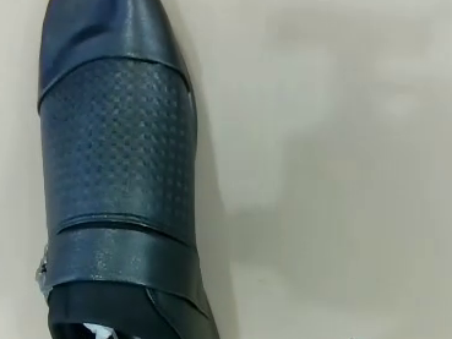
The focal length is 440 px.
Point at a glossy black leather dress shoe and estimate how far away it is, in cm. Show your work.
Pixel: (116, 103)
Edge pixels: (48, 223), (193, 208)
Size in pixels = √((193 - 48)² + (223 - 208)²) = 146 px
Physical size ≈ 6.7 cm
Depth = focal length × physical size / size in pixels = 440 × 6.7 / 146 = 20.2 cm
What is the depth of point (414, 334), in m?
0.262
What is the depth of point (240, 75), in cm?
22.4
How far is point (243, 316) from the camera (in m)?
0.274
